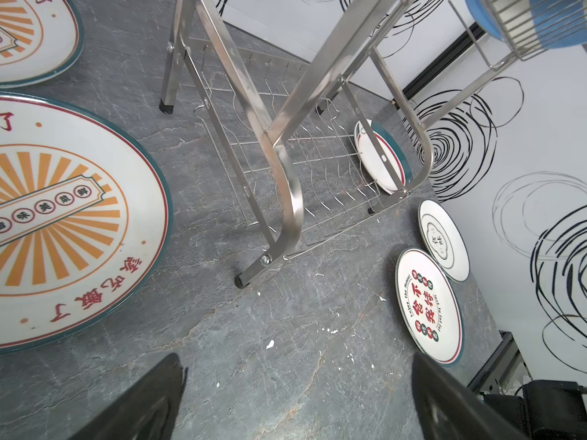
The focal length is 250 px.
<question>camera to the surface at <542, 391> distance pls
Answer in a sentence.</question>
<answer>Looking through the camera, the surface at <542, 391> is about 364 mm away.</answer>
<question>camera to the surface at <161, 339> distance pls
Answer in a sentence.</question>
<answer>Looking through the camera, the surface at <161, 339> is about 225 mm away.</answer>
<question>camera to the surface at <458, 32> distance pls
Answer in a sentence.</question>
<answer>Looking through the camera, the surface at <458, 32> is about 684 mm away.</answer>
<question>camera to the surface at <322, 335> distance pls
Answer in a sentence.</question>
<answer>Looking through the camera, the surface at <322, 335> is about 319 mm away.</answer>
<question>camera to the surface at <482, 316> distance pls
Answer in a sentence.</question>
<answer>Looking through the camera, the surface at <482, 316> is about 590 mm away.</answer>
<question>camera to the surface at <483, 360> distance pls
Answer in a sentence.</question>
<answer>Looking through the camera, the surface at <483, 360> is about 518 mm away.</answer>
